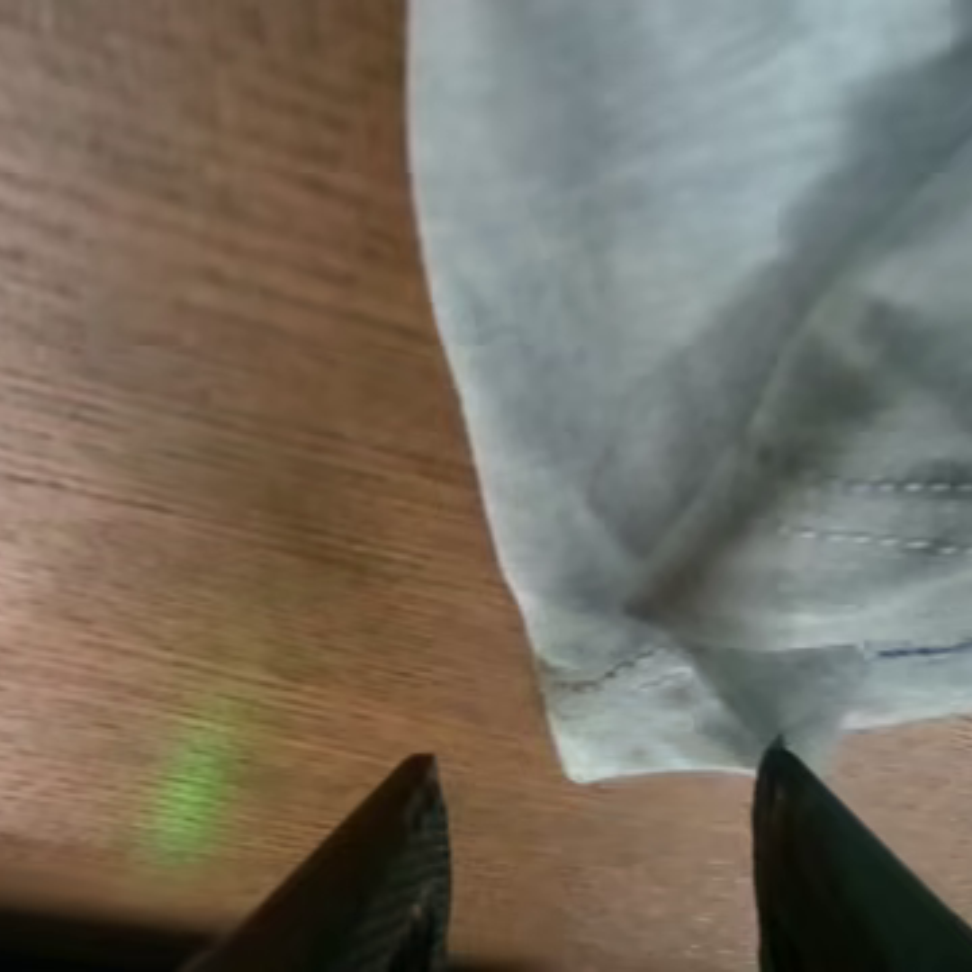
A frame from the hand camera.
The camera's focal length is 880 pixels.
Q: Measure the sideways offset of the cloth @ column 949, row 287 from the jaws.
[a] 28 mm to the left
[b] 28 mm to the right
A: b
